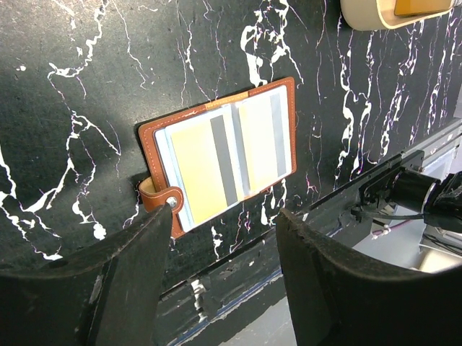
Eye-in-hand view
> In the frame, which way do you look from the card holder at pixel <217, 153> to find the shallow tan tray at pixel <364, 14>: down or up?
up
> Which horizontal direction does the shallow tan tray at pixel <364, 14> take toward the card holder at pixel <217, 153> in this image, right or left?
left
